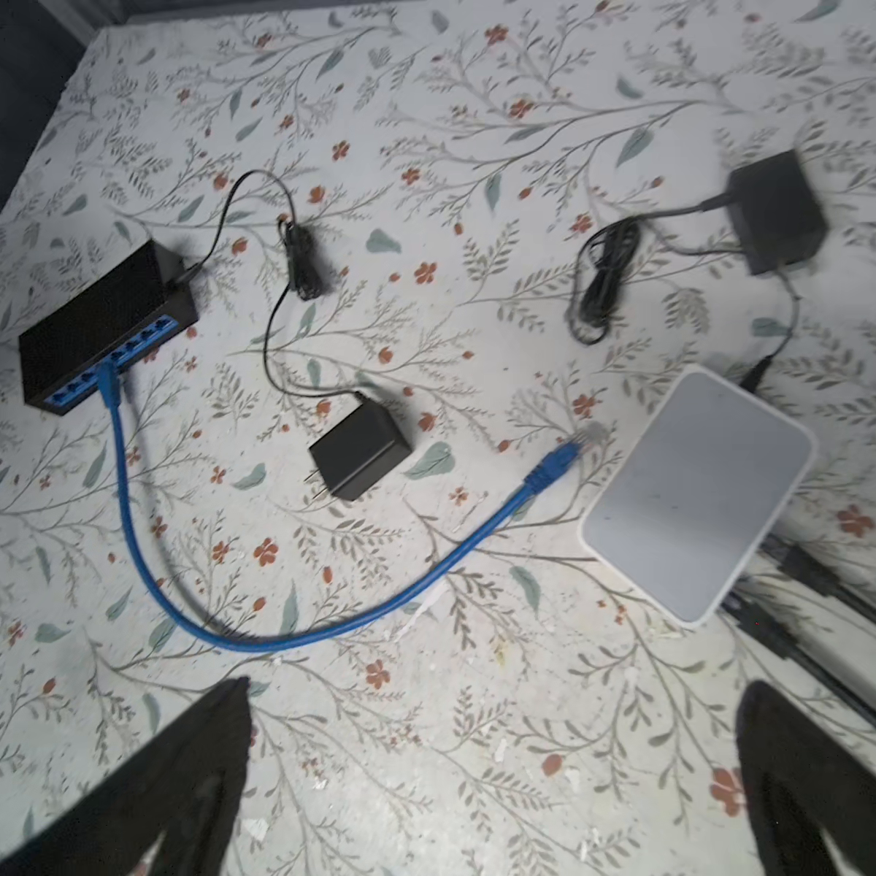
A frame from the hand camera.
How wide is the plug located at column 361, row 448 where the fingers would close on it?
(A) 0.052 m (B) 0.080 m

(A)

